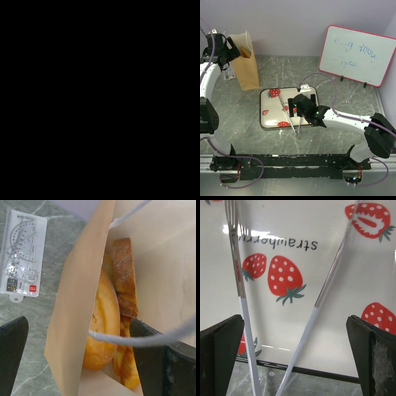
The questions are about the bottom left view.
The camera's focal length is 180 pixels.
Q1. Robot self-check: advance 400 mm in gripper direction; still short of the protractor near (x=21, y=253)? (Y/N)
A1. N.

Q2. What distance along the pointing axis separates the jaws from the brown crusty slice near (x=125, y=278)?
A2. 73 mm.

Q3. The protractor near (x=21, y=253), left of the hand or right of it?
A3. Left.

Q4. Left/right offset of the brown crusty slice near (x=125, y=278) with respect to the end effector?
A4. 54 mm to the right.

